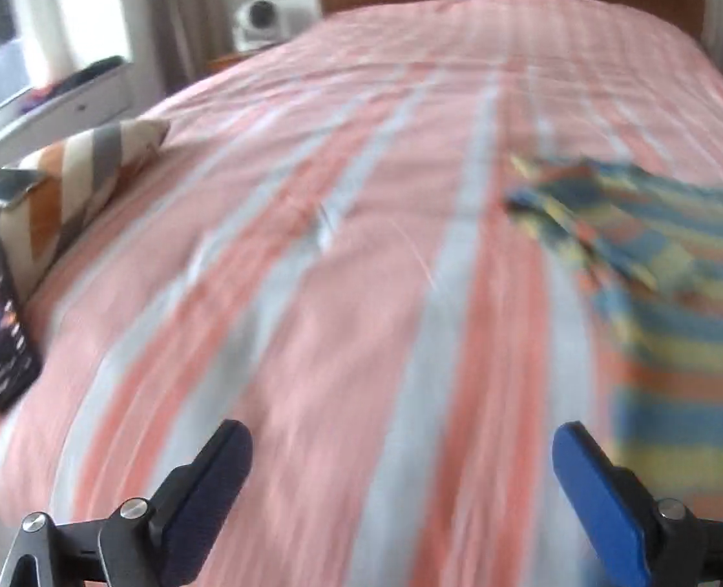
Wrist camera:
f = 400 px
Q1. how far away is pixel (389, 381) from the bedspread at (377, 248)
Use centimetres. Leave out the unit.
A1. 11.4

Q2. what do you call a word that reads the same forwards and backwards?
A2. a palindrome

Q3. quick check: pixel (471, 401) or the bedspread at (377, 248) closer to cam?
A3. pixel (471, 401)

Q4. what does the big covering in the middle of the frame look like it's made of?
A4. It looks like soft woven fabric.

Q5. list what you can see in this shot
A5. A bed with a striped cover, a striped cushion, a crumpled multicolored striped cloth, dark devices at the left edge, a white device in the back, and two gripper fingers.

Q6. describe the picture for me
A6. A gripper's two fingers point toward a bed with a pink, red and pale blue striped cover, with a striped cushion on the left and a crumpled striped cloth on the right.

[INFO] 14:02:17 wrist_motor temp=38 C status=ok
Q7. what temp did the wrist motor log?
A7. 38 C

